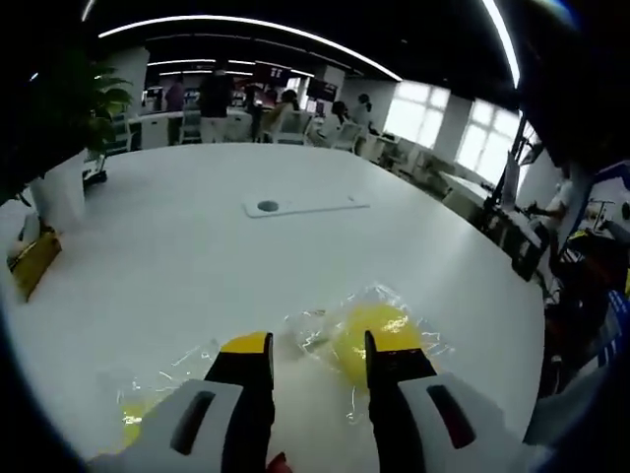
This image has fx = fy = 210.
[request] Would you say the spot at (x=420, y=224) or the white table located at (x=197, y=246) is farther from the camera?
[reply] The spot at (x=420, y=224)
[request] How much distance lies between the spot at (x=408, y=174) and the white table located at (x=197, y=246), point to point?
[reply] Around 195 in
[request] is the spot at (x=344, y=251) more distant from the lens than the spot at (x=487, y=164)
[reply] No
[request] Can you tell me which is farther away, the spot at (x=408, y=174) or the spot at (x=459, y=237)?
[reply] The spot at (x=408, y=174)
